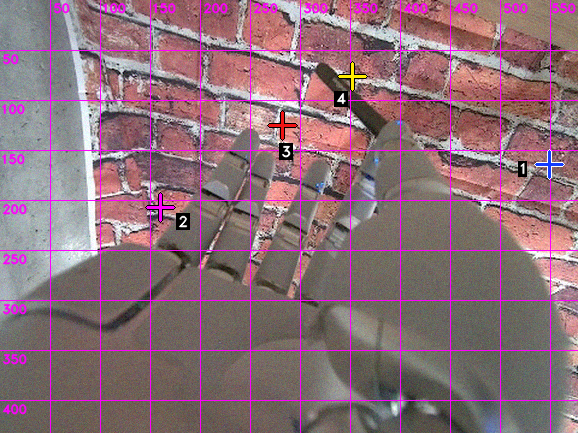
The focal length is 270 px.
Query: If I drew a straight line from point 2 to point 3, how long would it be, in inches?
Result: around 12.7 inches
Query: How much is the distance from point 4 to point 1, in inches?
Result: around 15.2 inches
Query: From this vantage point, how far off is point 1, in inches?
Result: around 19.5 inches
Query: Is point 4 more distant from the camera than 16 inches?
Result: yes
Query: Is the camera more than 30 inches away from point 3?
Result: no
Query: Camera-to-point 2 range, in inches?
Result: around 23.8 inches
